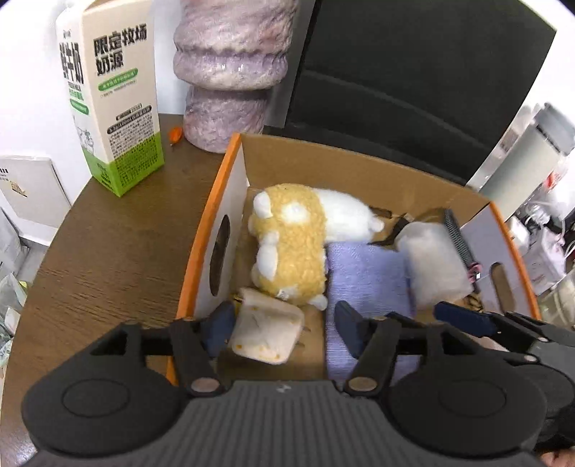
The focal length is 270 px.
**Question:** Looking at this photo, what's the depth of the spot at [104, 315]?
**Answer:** 0.176 m

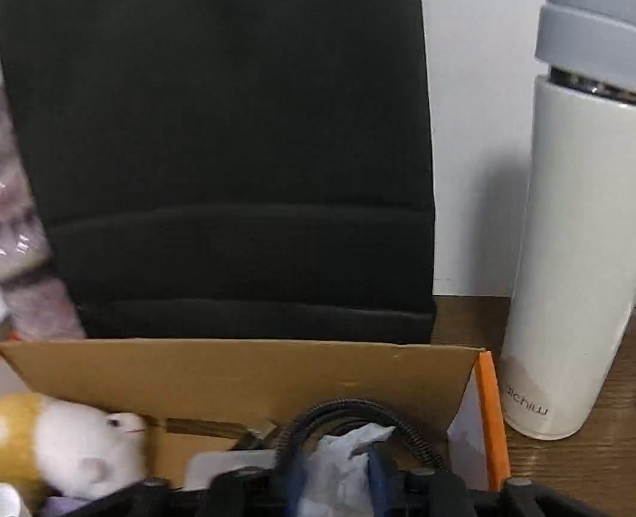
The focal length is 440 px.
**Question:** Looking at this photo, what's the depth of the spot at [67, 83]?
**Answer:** 0.210 m

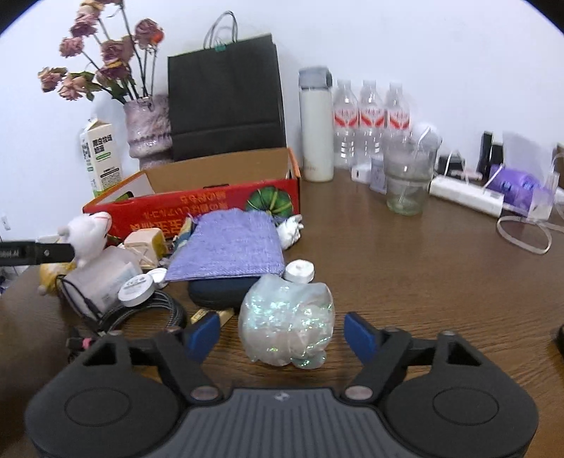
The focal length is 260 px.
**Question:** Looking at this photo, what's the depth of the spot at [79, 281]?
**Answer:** 0.189 m

